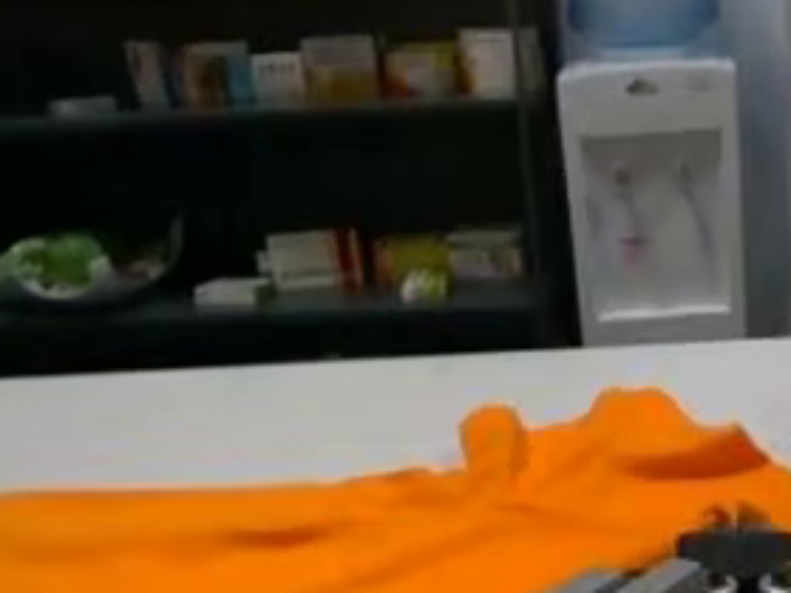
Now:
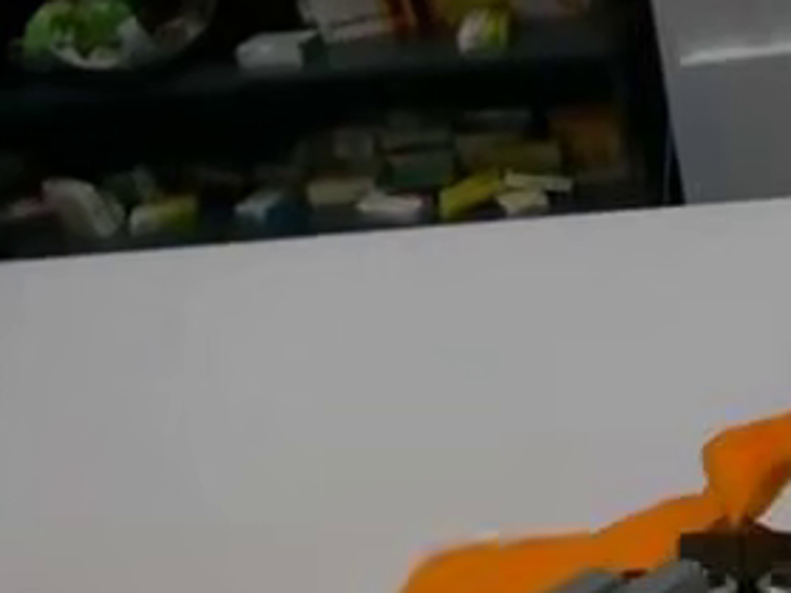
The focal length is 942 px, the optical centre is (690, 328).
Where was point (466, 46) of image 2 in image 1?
[408, 297]
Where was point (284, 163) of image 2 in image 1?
hidden
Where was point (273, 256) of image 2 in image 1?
[306, 372]
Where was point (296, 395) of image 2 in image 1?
[335, 444]
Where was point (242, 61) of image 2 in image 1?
[198, 299]
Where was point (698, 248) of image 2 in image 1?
[625, 368]
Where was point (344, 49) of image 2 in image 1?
[294, 295]
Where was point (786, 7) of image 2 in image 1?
[687, 276]
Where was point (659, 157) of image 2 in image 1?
hidden
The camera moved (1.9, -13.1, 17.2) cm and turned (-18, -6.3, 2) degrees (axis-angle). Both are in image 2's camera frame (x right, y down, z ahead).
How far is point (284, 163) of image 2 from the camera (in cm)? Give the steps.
Same point in image 1: hidden, so can't triangulate
Depth: about 191.1 cm
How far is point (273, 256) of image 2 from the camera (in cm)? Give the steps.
Same point in image 1: (306, 372)
Lens distortion: small
With the camera's turn undone = (306, 372) rotated by (18, 6.3, -2) degrees = (409, 86)
Disparity in y = 86 - 256 = -170 px
Pixels from centre = 86 - 328 = -242 px
Depth = (focal length * move down - pixels from centre * move ahead) / disparity = (942 * (-13.1) - (-242) * 17.2) / (-170) = (-12340.2 - (-4162.4)) / (-170) = -8177.8 / (-170) = 48.1 cm
